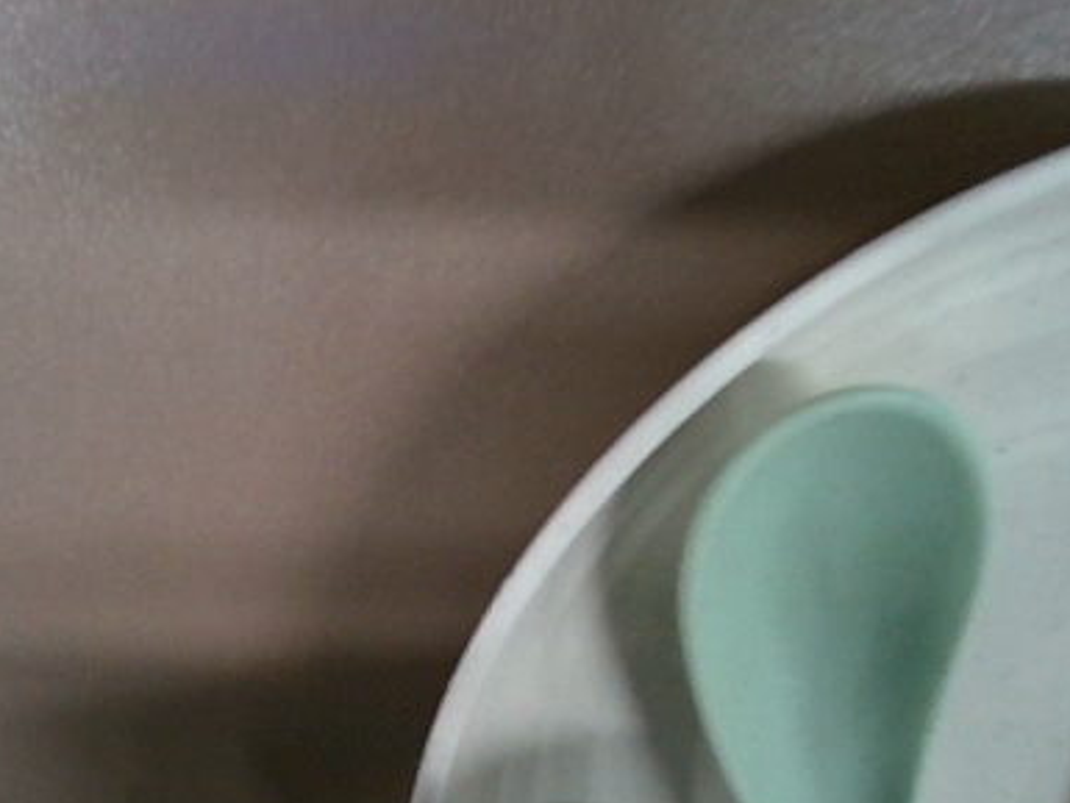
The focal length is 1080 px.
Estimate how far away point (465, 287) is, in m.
0.130
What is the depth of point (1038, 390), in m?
0.135
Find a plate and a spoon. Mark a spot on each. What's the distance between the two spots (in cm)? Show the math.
Plate: at (1065, 301), depth ≈ 13.0 cm
Spoon: at (832, 568), depth ≈ 13.6 cm
Gap in the image plane ≈ 4.2 cm
Depth gap = 13.6 - 13.0 = 0.6 cm
Straight-line distance = √(gap in the image plane² + depth gap²) = √(4.2² + 0.6²) = 4.2 cm
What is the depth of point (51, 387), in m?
0.134
